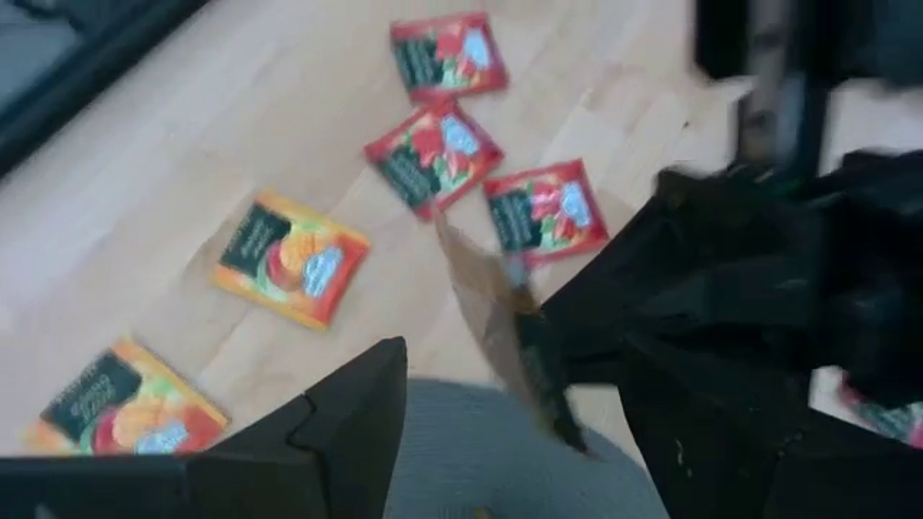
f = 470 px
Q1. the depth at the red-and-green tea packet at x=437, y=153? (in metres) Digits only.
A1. 0.318

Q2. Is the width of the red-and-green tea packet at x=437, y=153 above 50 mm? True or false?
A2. True.

